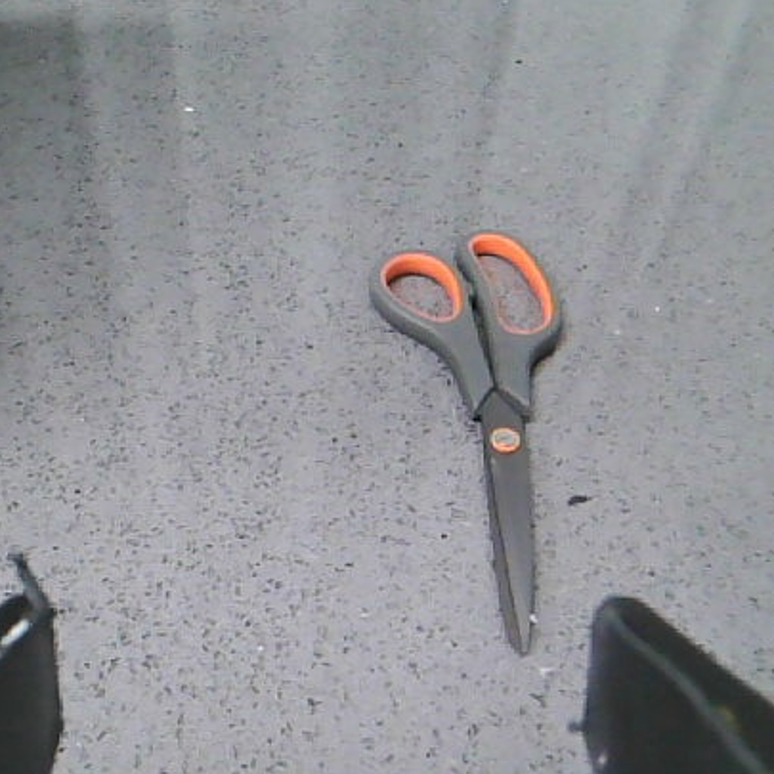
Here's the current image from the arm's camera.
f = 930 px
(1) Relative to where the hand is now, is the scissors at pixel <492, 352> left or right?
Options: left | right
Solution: right
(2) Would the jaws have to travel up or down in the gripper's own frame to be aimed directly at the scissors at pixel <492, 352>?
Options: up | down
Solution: down
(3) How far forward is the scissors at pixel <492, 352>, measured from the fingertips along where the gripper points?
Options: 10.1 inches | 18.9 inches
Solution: 10.1 inches
